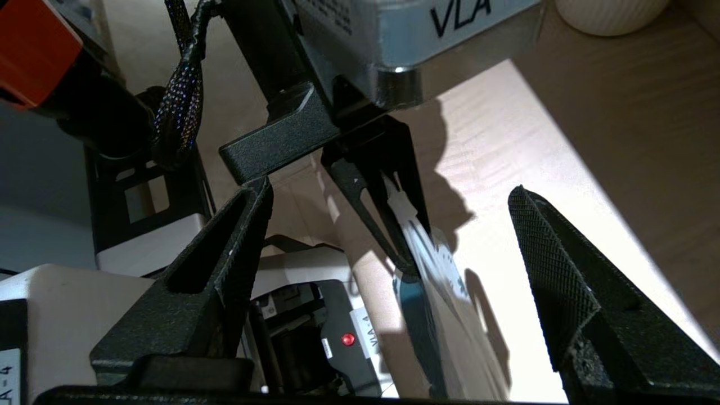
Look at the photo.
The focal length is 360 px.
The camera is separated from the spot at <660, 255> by 0.256 meters.
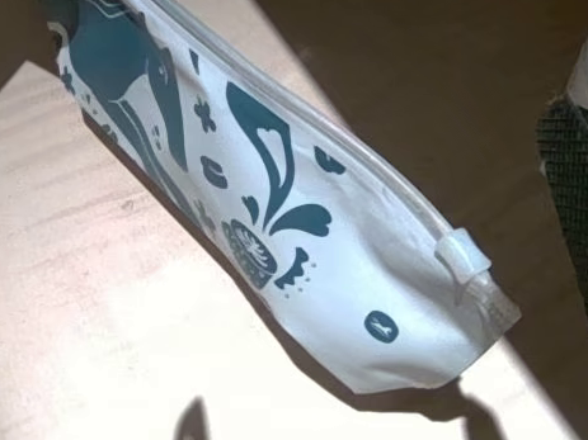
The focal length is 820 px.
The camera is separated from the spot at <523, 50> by 0.368 meters.
